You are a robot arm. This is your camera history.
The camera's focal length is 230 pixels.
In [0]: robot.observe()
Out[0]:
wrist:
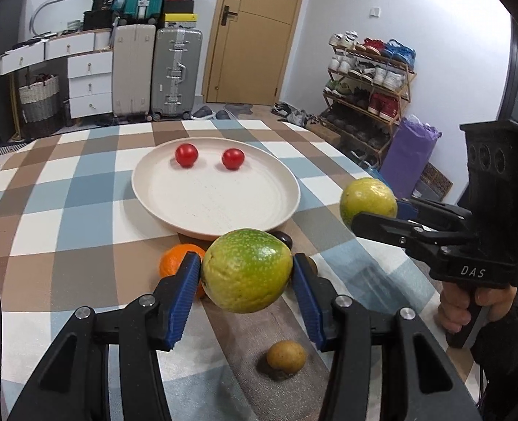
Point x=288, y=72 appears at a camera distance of 253.4 cm.
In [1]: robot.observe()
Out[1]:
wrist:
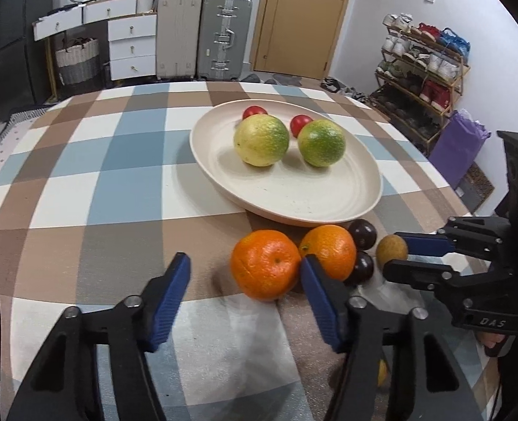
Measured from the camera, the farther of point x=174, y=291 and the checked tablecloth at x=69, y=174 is the checked tablecloth at x=69, y=174.
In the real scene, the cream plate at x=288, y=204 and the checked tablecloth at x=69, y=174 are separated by 22.1 cm, point to point.
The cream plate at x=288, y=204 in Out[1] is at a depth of 18.6 cm.
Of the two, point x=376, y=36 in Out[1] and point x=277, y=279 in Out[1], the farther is point x=376, y=36 in Out[1].
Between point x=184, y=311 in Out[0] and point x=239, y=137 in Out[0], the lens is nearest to point x=184, y=311 in Out[0].
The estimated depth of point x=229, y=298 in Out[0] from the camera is 9.7 cm.
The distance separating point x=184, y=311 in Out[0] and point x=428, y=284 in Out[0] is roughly 31.2 cm.
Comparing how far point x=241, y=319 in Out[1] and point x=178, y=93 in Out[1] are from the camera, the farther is point x=178, y=93 in Out[1].
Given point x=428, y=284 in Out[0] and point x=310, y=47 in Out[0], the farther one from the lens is point x=310, y=47 in Out[0].
